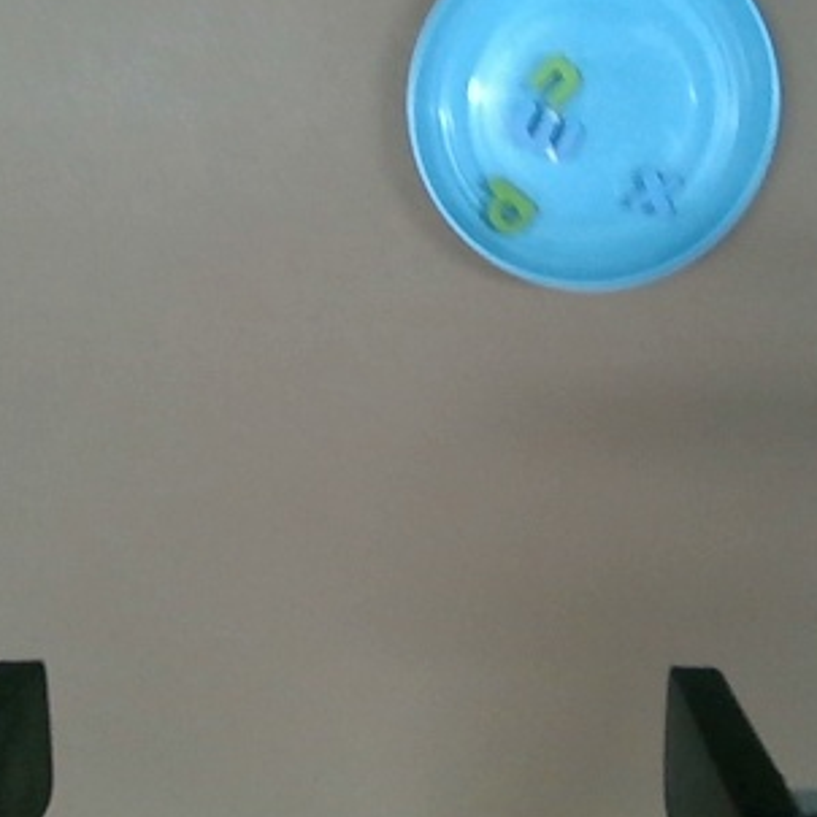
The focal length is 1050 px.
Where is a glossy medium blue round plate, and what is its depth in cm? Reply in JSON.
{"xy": [591, 82], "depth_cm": 58.5}
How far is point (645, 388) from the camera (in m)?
0.62
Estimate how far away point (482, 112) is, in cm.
59.0
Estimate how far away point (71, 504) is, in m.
0.65
